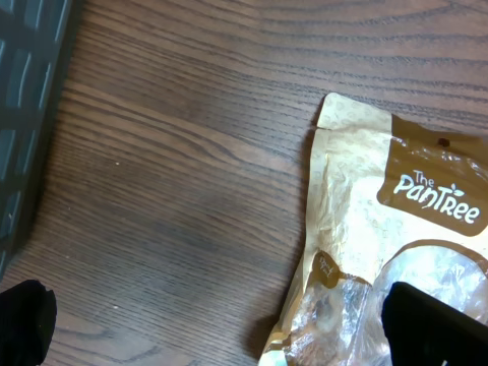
- Is the tan PanTree snack bag @ (x=420, y=192) still farther away than 9.1 inches along the line the tool tip is pointing?
[A] No [B] Yes
- A
- The tan PanTree snack bag @ (x=420, y=192), left or right of the fingertips, and how much?
[A] right 4.9 inches [B] left 4.9 inches
- A
